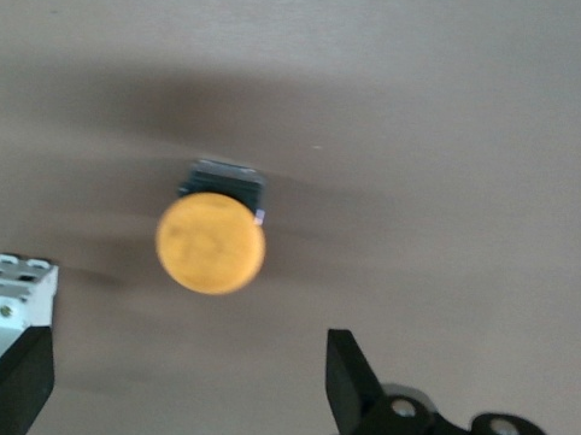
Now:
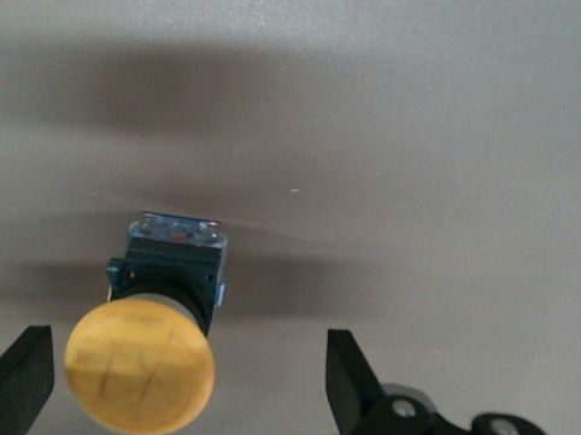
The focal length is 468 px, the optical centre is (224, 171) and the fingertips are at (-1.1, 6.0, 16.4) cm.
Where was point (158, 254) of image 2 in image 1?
[214, 182]
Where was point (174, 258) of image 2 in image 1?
[225, 185]
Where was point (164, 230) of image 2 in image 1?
[216, 170]
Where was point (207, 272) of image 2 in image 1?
[251, 196]
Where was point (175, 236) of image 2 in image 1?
[225, 174]
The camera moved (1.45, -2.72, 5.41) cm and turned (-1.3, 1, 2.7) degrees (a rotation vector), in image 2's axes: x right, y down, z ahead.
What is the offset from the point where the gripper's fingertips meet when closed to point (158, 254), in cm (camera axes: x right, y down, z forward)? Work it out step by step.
In image 1: (214, 182)
Lens distortion: small
With the camera's turn undone = (214, 182) rotated by (1.3, -1, -2.7) degrees = (206, 172)
Shift in y = 172 - 254 = -82 px
Pixels from centre = 172 - 171 = 1 px
Depth = (focal length × move down - pixels from centre × move ahead) / shift = (468 × (-2.72) - 1 × 5.41) / (-82) = (-1272.96 - 5.41) / (-82) = -1278.37 / (-82) = 15.6 cm
Right of the camera = (x - centre x) × depth / focal length = (158 - 224) × 15.6 / 468 = -2.2 cm
Down from the camera = (y - centre y) × depth / focal length = (254 - 171) × 15.6 / 468 = 2.8 cm
Offset = (right, down, depth) - fingertips = (-2.2, 2.8, 15.6) - (-1.1, 6.0, 16.4) = (-1.1, -3.2, -0.8) cm
Between the fingers? no
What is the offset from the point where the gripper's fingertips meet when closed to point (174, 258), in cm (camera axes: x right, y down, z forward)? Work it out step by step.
In image 1: (225, 185)
Lens distortion: small
With the camera's turn undone = (225, 185) rotated by (1.3, -1, -2.7) degrees = (217, 175)
Shift in y = 175 - 258 = -83 px
Pixels from centre = 175 - 171 = 4 px
Depth = (focal length × move down - pixels from centre × move ahead) / shift = (468 × (-2.72) - 4 × 5.41) / (-83) = (-1272.96 - 21.64) / (-83) = -1294.6 / (-83) = 15.6 cm
Right of the camera = (x - centre x) × depth / focal length = (174 - 224) × 15.6 / 468 = -1.7 cm
Down from the camera = (y - centre y) × depth / focal length = (258 - 171) × 15.6 / 468 = 2.9 cm
Offset = (right, down, depth) - fingertips = (-1.7, 2.9, 15.6) - (-1.1, 6.0, 16.4) = (-0.6, -3.1, -0.8) cm
Between the fingers? no
